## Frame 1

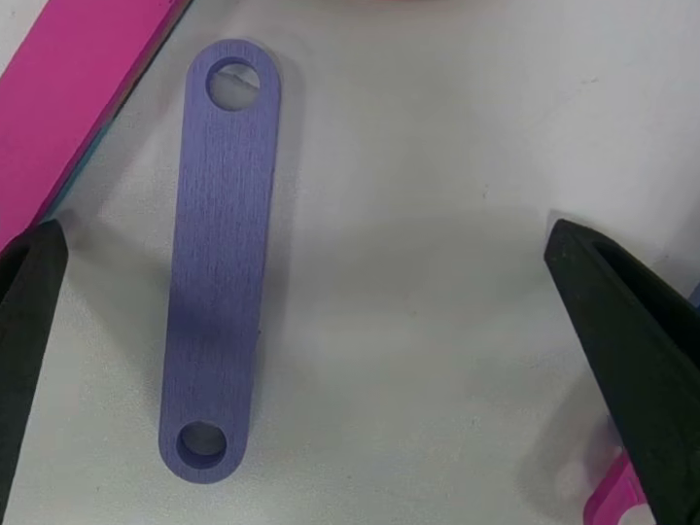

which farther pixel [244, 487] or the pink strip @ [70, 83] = pixel [244, 487]
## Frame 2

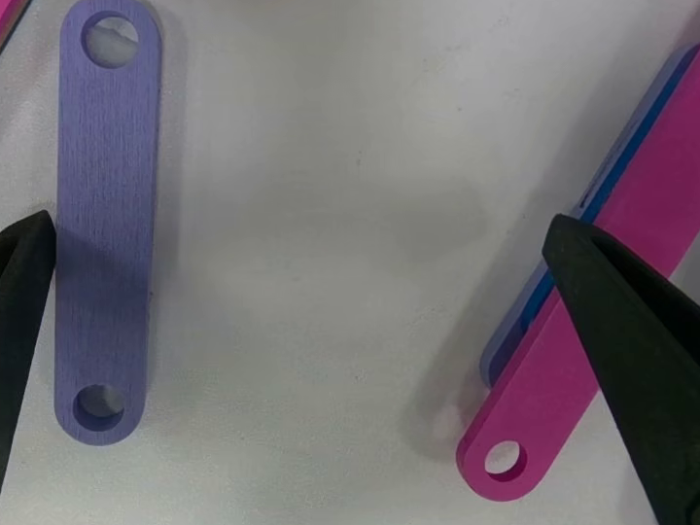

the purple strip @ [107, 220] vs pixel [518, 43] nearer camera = the purple strip @ [107, 220]
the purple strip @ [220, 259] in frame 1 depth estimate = 120 millimetres
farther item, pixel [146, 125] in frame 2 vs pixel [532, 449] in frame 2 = pixel [532, 449] in frame 2
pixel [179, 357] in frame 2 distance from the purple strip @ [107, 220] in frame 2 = 34 millimetres
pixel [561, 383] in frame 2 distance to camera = 141 millimetres
